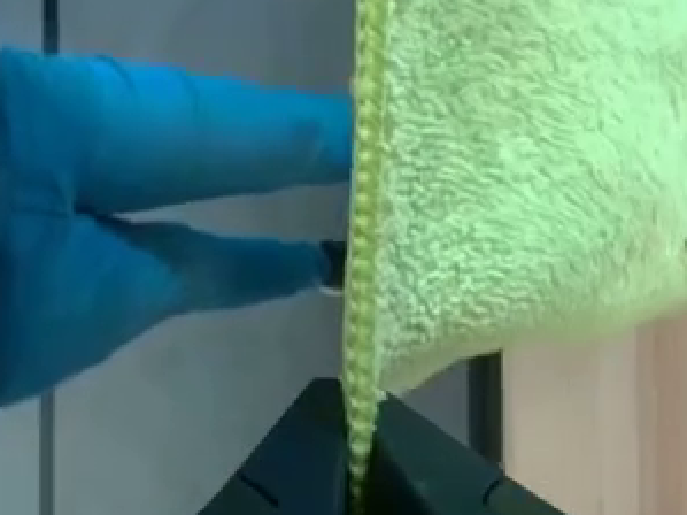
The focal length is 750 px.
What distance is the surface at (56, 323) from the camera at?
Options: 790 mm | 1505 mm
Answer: 790 mm
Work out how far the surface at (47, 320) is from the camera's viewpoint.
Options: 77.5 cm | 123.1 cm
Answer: 77.5 cm
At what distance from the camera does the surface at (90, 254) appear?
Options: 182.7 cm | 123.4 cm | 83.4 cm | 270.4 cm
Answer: 83.4 cm
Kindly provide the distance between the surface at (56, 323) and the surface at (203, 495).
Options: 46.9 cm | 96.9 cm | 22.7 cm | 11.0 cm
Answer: 96.9 cm
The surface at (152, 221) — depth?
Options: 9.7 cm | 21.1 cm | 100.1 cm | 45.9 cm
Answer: 100.1 cm
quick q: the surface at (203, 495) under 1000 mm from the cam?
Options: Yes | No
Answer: No
